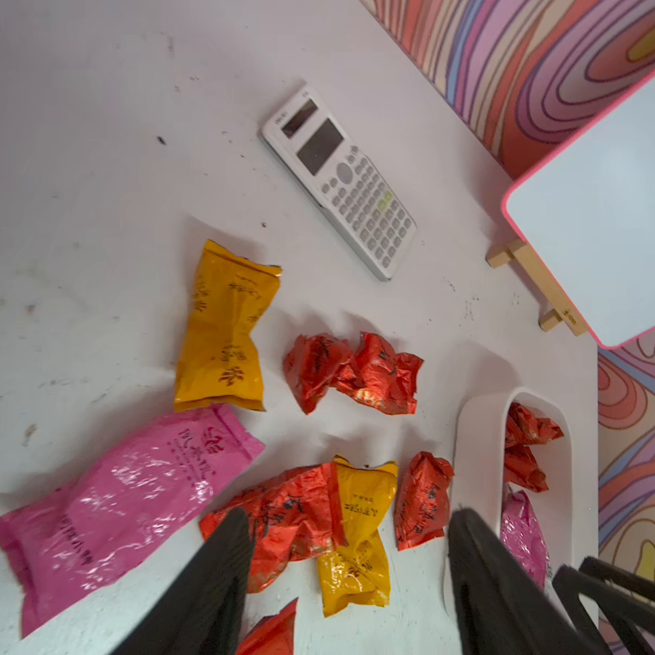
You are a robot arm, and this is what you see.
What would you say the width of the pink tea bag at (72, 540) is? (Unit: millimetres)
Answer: 54 millimetres.
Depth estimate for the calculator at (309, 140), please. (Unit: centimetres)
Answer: 32.2 centimetres.
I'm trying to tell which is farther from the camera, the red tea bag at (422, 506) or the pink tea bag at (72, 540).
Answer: The red tea bag.
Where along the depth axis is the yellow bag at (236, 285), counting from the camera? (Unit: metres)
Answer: 0.230 metres.
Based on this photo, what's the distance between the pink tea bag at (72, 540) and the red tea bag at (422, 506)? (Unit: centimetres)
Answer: 25.4 centimetres.
